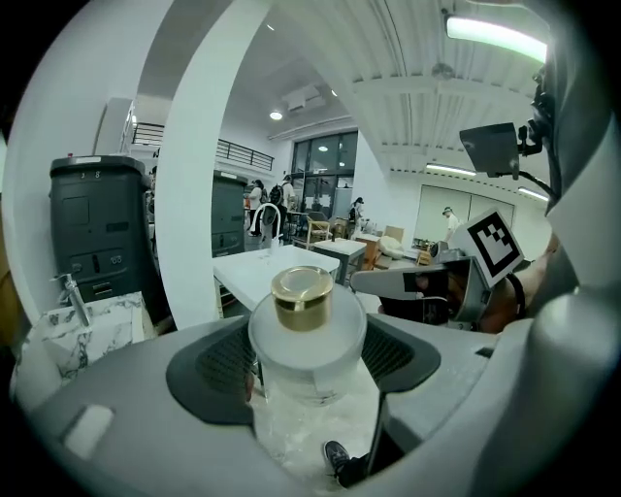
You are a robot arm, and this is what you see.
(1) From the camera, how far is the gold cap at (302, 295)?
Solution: 6.0 centimeters
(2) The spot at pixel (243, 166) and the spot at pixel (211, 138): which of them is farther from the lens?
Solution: the spot at pixel (243, 166)
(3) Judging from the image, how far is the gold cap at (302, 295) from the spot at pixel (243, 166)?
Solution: 697.3 centimeters
